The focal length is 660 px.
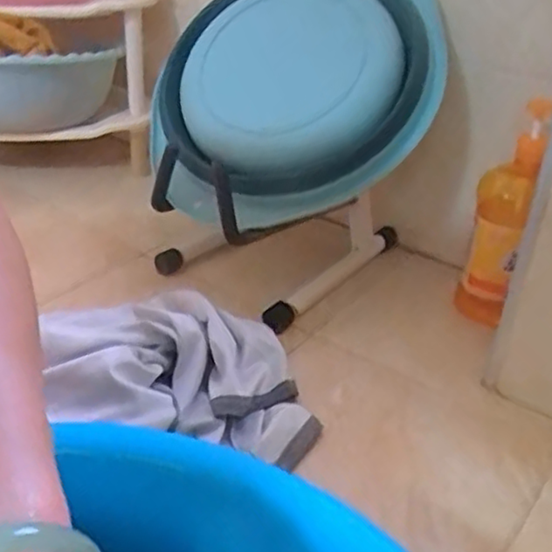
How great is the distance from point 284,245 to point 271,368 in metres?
0.277

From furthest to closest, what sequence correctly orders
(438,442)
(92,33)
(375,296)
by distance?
(92,33)
(375,296)
(438,442)

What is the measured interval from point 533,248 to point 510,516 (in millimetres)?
254

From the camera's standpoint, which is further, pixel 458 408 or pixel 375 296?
pixel 375 296

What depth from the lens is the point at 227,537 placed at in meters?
0.406

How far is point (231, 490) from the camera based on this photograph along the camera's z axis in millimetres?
407

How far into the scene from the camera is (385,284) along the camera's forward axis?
0.928m

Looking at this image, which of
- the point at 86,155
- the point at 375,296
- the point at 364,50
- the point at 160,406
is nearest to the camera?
the point at 160,406

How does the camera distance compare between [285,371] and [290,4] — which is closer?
[285,371]

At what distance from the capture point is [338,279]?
928mm

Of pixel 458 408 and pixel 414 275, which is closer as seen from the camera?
pixel 458 408

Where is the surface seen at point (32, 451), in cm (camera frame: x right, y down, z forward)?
(-9.5, 6.9, 26.2)

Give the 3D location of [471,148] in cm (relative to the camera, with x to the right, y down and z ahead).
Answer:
(26.2, -17.1, 89.0)

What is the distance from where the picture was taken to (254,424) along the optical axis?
2.110 ft

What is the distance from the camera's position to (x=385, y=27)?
776 mm

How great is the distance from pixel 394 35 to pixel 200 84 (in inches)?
9.69

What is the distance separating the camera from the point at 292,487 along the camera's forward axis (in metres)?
0.399

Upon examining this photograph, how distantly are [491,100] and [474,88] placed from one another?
0.049 m

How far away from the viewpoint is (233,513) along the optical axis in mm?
405

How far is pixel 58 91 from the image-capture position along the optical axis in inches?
40.79

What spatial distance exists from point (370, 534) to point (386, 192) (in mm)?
779

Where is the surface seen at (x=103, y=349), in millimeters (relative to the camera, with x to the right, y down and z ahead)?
(-159, 68, 614)

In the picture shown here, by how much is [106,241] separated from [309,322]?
353mm
